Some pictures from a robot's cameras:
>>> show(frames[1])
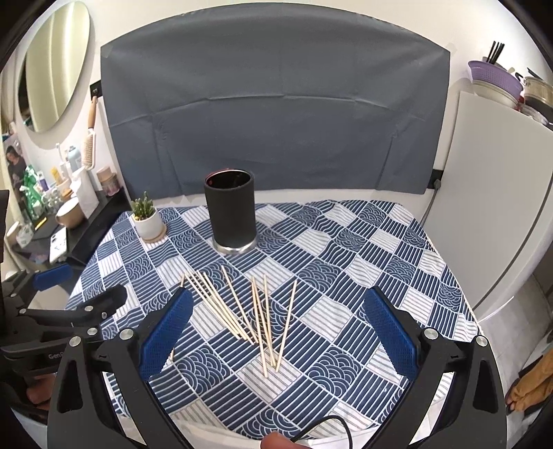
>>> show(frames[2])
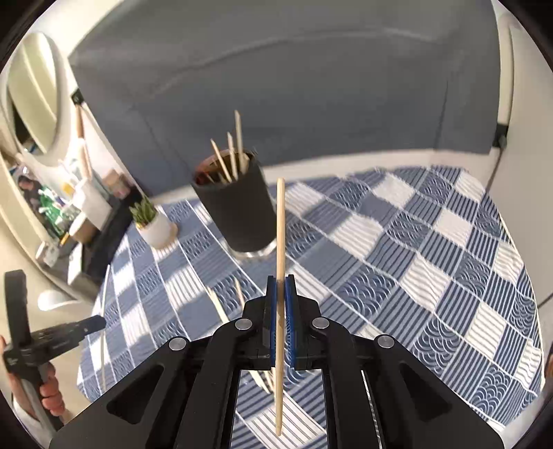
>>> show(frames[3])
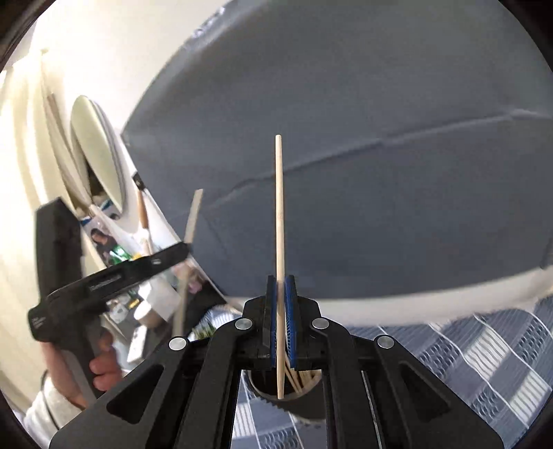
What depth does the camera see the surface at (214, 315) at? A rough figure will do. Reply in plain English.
About 0.60m from the camera.
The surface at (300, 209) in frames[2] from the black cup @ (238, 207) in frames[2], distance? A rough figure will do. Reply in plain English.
Around 0.17m, point to point.
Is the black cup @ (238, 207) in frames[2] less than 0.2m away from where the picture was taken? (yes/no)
no
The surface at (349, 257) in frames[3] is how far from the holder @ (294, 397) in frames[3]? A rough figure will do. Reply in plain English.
0.25m
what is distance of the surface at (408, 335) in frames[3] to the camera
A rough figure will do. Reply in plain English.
Looks like 0.29m.
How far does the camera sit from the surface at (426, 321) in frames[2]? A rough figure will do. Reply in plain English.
It's 0.22m away.
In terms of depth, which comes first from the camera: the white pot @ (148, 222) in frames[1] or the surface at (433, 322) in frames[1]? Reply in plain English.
Going with the surface at (433, 322) in frames[1].
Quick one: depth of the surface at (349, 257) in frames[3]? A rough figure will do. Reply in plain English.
Maybe 0.36m.
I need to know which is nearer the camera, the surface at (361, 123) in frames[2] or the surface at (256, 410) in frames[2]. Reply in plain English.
Should be the surface at (256, 410) in frames[2].
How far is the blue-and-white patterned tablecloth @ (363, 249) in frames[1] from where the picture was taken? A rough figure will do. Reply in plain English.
That's 0.49m.
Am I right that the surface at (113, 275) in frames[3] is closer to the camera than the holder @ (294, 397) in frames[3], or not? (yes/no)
yes
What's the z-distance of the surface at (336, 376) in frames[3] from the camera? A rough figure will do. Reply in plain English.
It's 0.05m away.
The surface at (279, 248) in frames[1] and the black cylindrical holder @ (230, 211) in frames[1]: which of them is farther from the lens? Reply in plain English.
I think the surface at (279, 248) in frames[1].
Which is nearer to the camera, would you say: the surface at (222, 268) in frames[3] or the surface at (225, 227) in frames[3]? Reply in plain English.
The surface at (225, 227) in frames[3] is nearer the lens.
